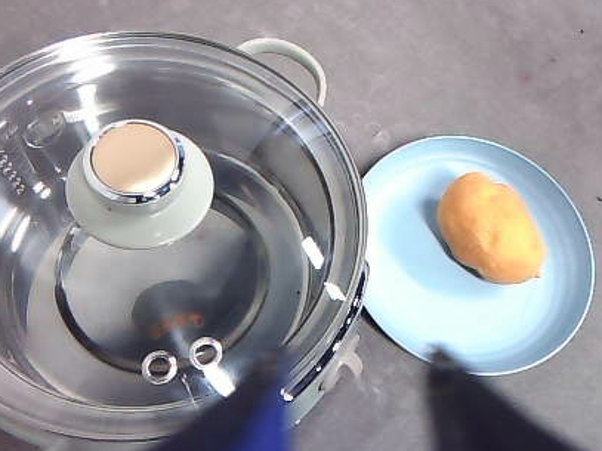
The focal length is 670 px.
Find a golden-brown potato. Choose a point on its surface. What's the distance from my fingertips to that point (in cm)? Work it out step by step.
Where the fingertips would meet: pixel (358, 367), depth ≈ 13.3 cm
Golden-brown potato: pixel (490, 226), depth ≈ 49.9 cm
Forward = object depth - fingertip depth = 49.9 - 13.3 = 36.6 cm
Right of the fingertips ≈ 9.8 cm
Down from the fingertips ≈ -3.0 cm
Total distance = sqrt(forward^2 + right^2 + down^2) = sqrt(36.6^2 + 9.8^2 + (-3.0)^2) = 38.0 cm
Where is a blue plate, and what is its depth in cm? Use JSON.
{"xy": [525, 320], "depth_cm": 52.5}
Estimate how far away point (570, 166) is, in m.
0.595
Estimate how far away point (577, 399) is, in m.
0.510
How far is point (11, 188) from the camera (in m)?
0.397
